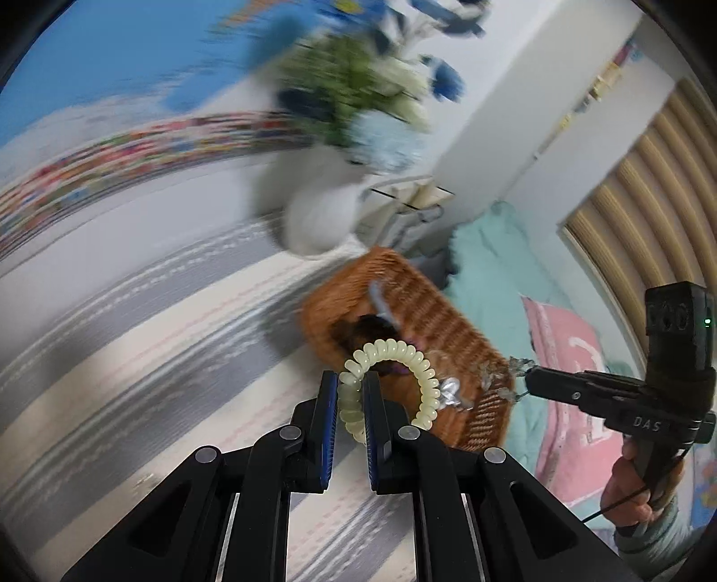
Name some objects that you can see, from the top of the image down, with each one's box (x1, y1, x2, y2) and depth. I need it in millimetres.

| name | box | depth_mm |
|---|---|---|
| white vase | [283, 146, 372, 257] | 327 |
| teal blanket | [444, 202, 599, 517] | 731 |
| brown wicker basket | [302, 247, 513, 450] | 392 |
| clear beaded bracelet | [338, 339, 441, 445] | 116 |
| silver hair clip | [437, 377, 474, 411] | 337 |

